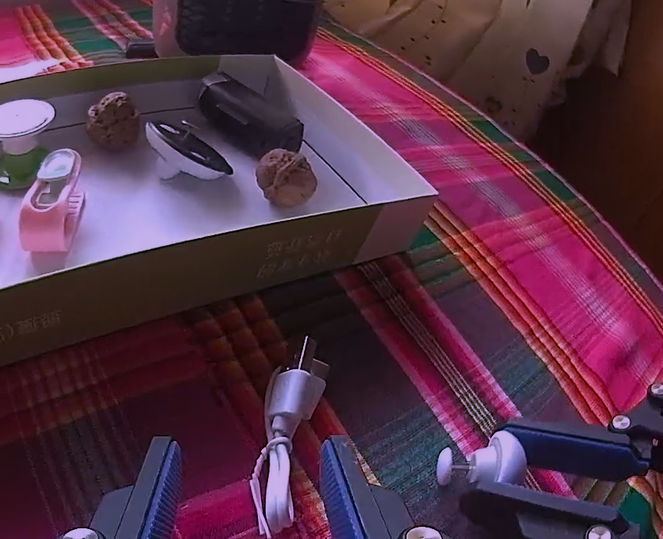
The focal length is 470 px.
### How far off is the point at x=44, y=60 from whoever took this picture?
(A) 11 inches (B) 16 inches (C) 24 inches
A

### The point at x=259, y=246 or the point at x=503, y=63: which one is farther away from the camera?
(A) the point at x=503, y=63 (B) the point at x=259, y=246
A

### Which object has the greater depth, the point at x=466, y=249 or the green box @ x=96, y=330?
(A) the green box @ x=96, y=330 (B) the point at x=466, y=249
B

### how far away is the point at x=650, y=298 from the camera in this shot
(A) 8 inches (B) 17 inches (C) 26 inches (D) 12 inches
D

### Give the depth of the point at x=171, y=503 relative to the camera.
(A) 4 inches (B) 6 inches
A

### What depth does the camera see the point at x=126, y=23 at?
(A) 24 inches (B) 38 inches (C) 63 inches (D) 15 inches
D

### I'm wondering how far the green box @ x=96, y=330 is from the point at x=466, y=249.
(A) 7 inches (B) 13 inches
A

